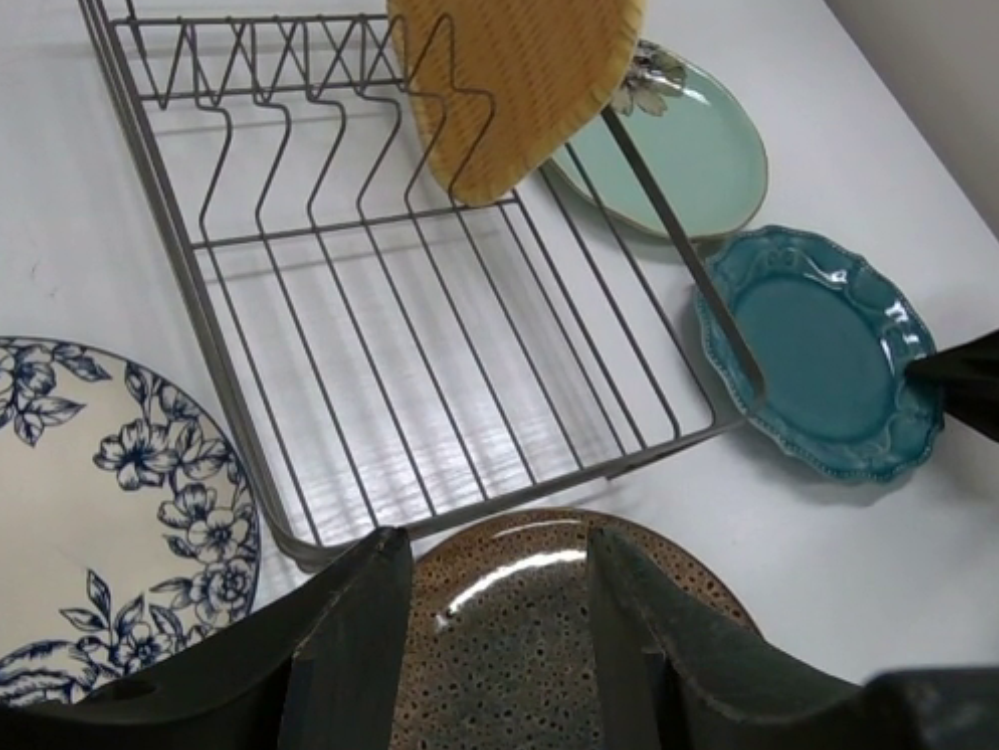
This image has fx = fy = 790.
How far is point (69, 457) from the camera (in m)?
0.370
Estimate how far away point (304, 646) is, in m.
0.087
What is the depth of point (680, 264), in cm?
56.1
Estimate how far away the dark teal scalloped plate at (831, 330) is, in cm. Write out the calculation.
Physical span ≈ 20.1 cm
Edge pixels: (721, 252), (927, 458)
Span in pixels = √((927 − 721)² + (458 − 252)²) = 291 px
Distance = focal length × physical span / span in pixels = 790 × 20.1 / 291 = 54.6 cm
